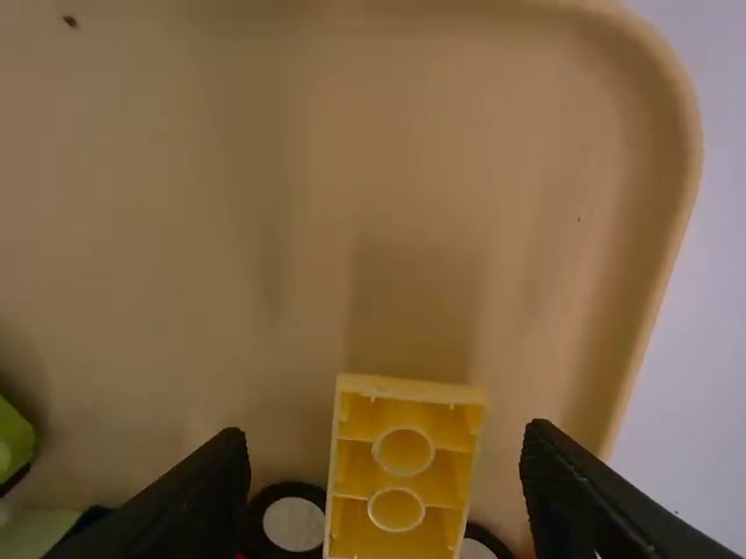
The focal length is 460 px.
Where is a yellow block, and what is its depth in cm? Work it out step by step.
Location: (399, 479)
Edges: (330, 465), (471, 476)
Apparent size = sqrt((471 - 330)**2 + (476 - 465)**2) = 141 px
True size ~ 3.1 cm
Depth = focal length * true size / apparent size = 460 * 3.1 / 141 = 10.1 cm
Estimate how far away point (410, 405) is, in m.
0.099
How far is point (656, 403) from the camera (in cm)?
12.0
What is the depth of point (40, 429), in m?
0.129
